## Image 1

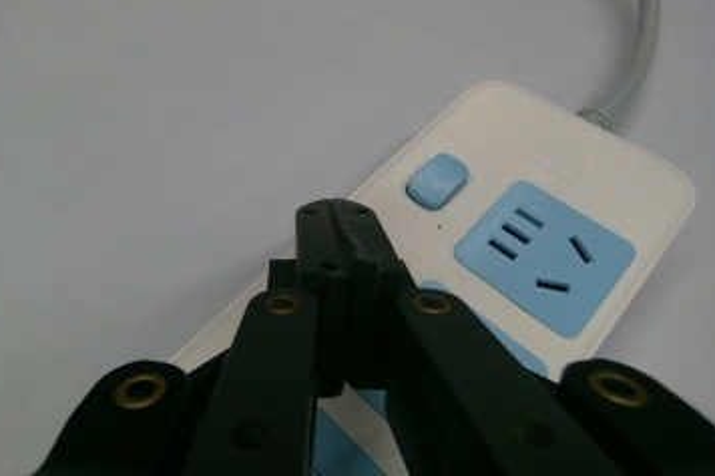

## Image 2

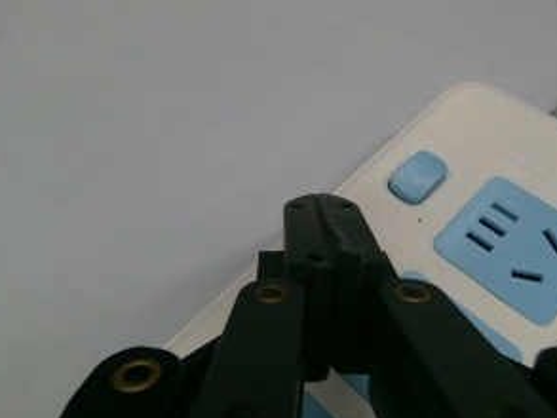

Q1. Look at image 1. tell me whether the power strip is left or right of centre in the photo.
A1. Right.

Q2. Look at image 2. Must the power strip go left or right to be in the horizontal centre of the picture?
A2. Left.

